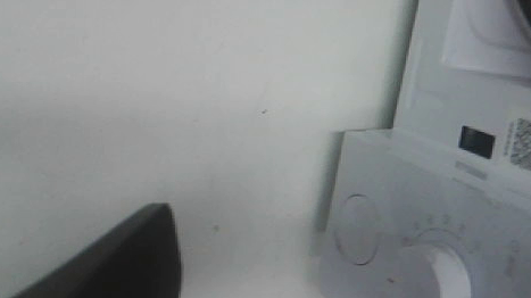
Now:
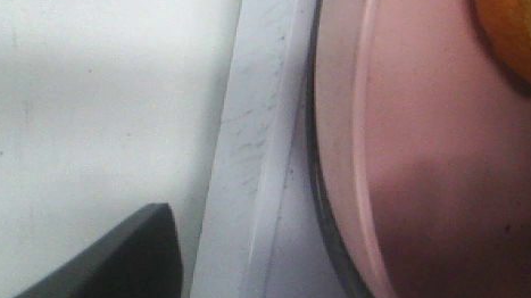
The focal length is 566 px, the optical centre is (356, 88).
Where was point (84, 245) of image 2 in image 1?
on the gripper
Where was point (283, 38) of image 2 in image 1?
out of view
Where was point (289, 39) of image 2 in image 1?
out of view
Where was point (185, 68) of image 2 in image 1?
out of view
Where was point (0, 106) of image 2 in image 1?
out of view
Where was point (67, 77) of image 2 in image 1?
out of view
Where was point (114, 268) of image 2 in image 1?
on the gripper
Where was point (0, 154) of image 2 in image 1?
out of view
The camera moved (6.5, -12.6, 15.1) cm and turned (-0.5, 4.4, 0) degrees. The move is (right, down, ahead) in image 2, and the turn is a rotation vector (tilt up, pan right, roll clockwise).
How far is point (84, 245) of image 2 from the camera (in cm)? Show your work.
Match in image 1: it moves with the camera, so can't triangulate
Depth by eye ≈ 8.8 cm
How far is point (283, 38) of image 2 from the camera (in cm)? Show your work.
Match in image 1: out of view, so can't triangulate
Depth by eye ≈ 14.9 cm
